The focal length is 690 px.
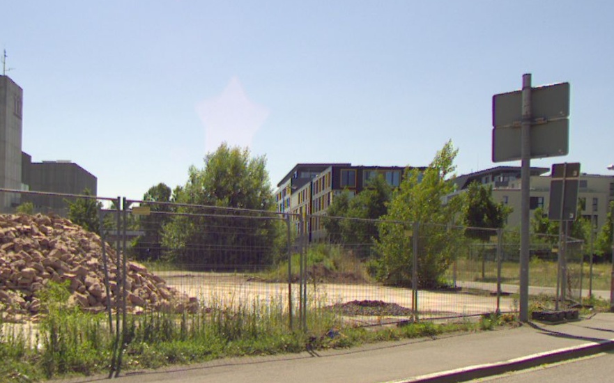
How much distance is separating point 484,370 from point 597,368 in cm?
190

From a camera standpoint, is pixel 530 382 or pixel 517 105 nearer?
pixel 530 382

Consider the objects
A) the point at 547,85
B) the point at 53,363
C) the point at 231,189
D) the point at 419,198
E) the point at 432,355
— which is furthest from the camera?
the point at 231,189

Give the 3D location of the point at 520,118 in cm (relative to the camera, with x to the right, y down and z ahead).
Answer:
(451, -147, 1636)

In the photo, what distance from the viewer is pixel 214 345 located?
9073mm

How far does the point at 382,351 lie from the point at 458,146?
2312 cm

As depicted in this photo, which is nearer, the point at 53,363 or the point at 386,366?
the point at 53,363

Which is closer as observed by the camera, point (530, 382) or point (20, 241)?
point (530, 382)

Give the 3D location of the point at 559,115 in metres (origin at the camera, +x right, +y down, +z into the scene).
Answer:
(5.10, -1.46, 15.80)

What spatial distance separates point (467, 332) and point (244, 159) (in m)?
36.4

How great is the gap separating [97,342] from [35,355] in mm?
873

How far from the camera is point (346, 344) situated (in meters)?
11.1

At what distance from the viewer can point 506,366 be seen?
10173 millimetres

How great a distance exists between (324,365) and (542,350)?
13.9ft

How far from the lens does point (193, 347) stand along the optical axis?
8642 mm

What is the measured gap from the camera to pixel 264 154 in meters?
51.1

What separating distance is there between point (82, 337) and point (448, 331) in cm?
761

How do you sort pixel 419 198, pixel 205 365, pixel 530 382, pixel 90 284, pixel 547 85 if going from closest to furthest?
1. pixel 205 365
2. pixel 530 382
3. pixel 90 284
4. pixel 547 85
5. pixel 419 198

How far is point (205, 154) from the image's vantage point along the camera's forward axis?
164ft

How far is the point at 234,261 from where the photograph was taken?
46.7 metres

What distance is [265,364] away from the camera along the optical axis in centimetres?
864

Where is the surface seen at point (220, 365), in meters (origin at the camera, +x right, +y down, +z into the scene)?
(-1.05, 2.05, 8.32)

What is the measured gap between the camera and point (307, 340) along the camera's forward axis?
1054 cm
